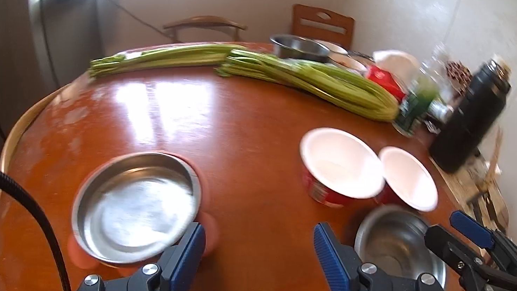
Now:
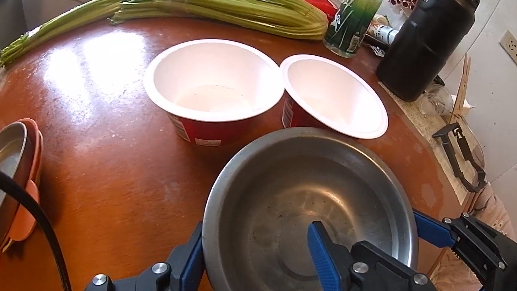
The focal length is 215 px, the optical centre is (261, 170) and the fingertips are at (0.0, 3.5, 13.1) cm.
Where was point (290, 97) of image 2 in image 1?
[386, 183]
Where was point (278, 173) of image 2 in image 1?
[377, 229]
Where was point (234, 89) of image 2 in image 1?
[345, 168]
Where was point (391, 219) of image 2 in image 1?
[434, 263]
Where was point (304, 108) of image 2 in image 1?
[394, 191]
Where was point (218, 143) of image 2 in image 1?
[340, 206]
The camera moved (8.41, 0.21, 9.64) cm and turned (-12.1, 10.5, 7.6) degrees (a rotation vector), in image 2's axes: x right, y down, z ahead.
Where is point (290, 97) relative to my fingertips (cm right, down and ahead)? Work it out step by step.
Same point in image 1: (386, 183)
Lens distortion: too large to triangulate
Depth ≈ 16.0 cm
Right of the camera ≈ 2.3 cm
Down from the camera ≈ -5.7 cm
From the fingertips = (right, down, depth) - fingertips = (2.3, -5.7, 16.0) - (0.0, 3.5, 13.1) = (2.3, -9.2, 2.9) cm
Is that point where the fingertips would close? no
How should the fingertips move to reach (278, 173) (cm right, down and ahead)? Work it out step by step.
Same point in image 1: (377, 229)
Lens distortion: too large to triangulate
Depth ≈ 14.5 cm
Right of the camera = (x - centre x) × depth / focal length = (278 - 261) × 14.5 / 215 = 1.1 cm
Down from the camera = (y - centre y) × depth / focal length = (173 - 170) × 14.5 / 215 = 0.2 cm
From the fingertips = (right, down, depth) - fingertips = (1.1, 0.2, 14.5) - (0.0, 3.5, 13.1) = (1.1, -3.3, 1.4) cm
Is that point where the fingertips would close? no
